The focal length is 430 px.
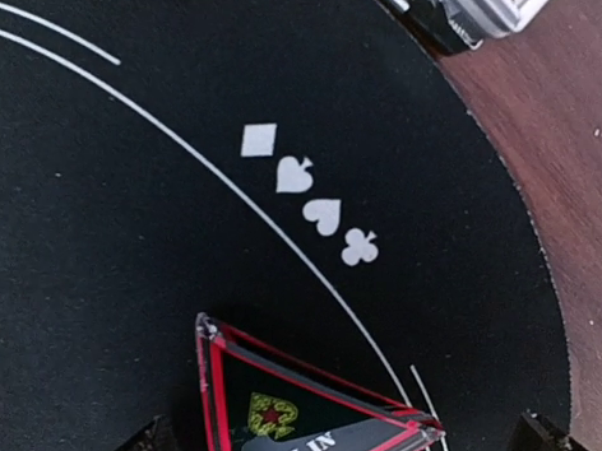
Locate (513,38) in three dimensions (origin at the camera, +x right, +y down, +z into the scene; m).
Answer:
(0.054, -0.048, 0.095)

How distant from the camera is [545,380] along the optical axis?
0.113 meters

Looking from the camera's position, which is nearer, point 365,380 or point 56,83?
point 56,83

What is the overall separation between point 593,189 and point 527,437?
0.073 metres

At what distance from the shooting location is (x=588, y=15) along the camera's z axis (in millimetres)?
96

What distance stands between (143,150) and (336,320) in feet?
0.189

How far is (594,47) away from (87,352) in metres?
0.160

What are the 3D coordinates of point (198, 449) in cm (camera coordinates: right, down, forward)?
(-2.8, 5.8, 10.2)

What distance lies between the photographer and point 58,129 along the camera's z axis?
0.275 ft

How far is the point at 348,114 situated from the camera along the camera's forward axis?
91 mm

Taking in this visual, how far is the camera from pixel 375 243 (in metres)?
0.097

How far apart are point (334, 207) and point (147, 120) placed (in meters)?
0.045

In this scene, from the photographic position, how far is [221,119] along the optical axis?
0.088 meters

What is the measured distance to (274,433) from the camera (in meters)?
0.097

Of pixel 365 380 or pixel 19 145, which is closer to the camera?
pixel 19 145

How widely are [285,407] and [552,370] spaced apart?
8.2cm

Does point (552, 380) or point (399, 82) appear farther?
point (552, 380)

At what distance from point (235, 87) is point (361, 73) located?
2.7 cm

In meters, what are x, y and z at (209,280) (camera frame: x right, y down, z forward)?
(-0.020, 0.012, 0.094)

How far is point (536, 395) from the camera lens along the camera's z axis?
0.372 feet

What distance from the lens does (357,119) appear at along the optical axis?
0.092m
